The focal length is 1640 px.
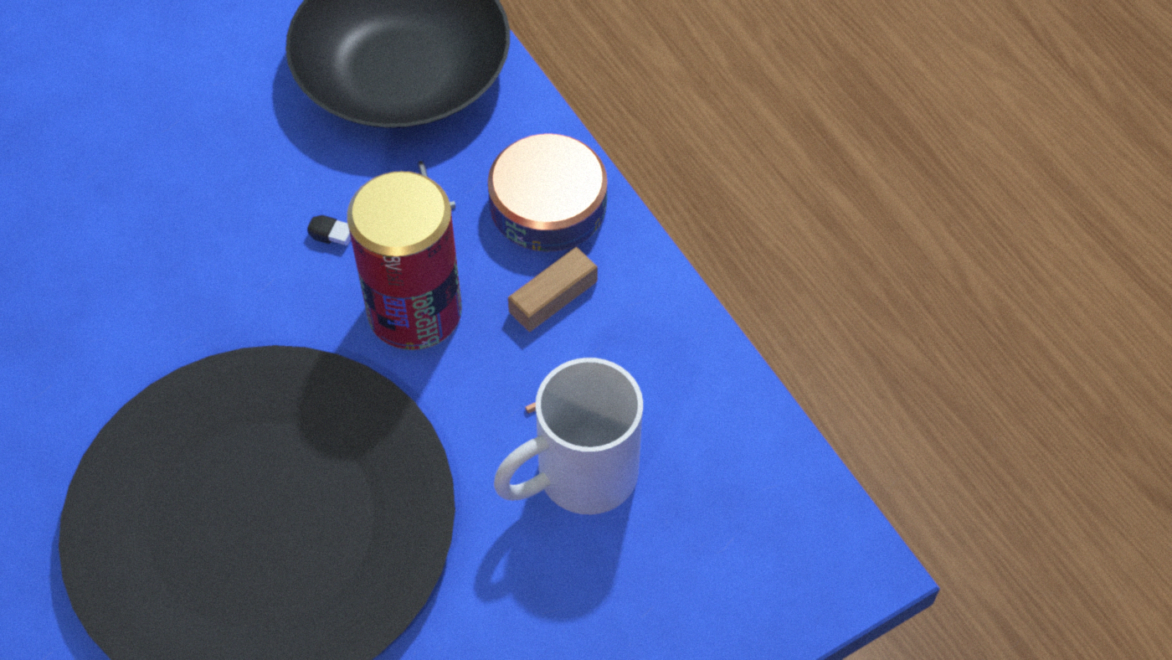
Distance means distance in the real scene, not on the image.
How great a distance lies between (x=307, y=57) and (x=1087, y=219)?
1.149 m

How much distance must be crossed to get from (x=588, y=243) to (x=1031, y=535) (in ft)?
2.783

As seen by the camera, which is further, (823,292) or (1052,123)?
(1052,123)

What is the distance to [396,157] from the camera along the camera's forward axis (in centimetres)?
121.5

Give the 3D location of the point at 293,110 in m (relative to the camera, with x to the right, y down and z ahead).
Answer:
(-0.221, -0.166, 1.238)

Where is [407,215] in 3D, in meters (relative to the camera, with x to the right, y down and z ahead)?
(-0.113, -0.072, 1.037)

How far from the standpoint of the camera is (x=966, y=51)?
217.4 cm

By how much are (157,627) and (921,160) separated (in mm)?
1331

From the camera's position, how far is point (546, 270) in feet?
3.726

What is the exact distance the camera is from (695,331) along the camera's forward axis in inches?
44.71

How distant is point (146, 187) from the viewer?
120.0cm

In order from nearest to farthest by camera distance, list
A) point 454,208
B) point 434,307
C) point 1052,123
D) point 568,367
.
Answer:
point 568,367 < point 434,307 < point 454,208 < point 1052,123

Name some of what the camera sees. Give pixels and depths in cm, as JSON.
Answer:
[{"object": "plate", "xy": [258, 513], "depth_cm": 105.8}, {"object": "mug", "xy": [584, 420], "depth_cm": 108.4}]

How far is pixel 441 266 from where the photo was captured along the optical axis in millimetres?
1058

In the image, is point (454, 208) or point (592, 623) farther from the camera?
point (454, 208)

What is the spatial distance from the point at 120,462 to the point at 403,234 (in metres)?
0.241

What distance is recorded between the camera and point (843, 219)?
2.029 m

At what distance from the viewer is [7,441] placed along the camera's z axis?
108.9 cm
